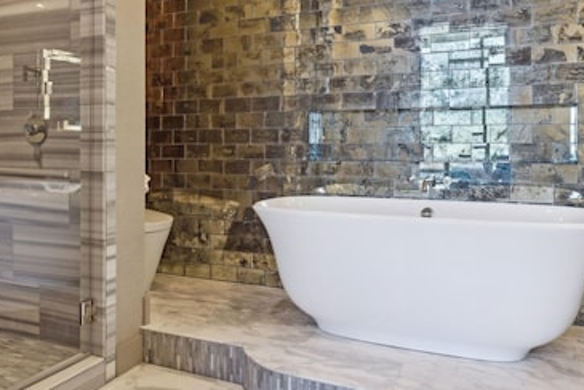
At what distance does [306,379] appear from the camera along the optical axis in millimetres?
2074

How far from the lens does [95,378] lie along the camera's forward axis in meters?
2.25

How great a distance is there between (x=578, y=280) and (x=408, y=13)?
1755mm

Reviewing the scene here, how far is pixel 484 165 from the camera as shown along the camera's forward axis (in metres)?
2.91

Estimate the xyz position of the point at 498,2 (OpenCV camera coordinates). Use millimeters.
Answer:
(1161, -1094, 2806)

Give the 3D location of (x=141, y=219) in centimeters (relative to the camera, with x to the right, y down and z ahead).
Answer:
(-75, 12, 247)

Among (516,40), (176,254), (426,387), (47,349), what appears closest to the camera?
(426,387)

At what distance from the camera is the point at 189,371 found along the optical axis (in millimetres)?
2436

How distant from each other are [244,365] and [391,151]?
1.54 metres

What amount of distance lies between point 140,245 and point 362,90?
1638mm

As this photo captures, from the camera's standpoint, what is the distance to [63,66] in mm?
2359

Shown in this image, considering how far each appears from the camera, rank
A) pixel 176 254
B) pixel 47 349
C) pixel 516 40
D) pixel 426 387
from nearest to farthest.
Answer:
pixel 426 387 < pixel 47 349 < pixel 516 40 < pixel 176 254

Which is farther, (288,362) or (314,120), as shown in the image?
(314,120)

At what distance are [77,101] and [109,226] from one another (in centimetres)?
61

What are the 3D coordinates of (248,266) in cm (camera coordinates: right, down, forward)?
(-30, 48, 349)

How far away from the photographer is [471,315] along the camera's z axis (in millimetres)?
2180

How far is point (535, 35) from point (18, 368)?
3.08 meters

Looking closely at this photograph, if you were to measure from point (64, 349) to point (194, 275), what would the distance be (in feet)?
4.45

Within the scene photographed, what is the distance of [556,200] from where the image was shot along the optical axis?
2.81 m

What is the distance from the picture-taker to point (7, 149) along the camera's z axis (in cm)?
265

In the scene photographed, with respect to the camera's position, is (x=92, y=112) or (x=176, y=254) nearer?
(x=92, y=112)

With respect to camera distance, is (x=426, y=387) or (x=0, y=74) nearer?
(x=426, y=387)

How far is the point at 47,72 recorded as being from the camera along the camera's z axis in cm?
246
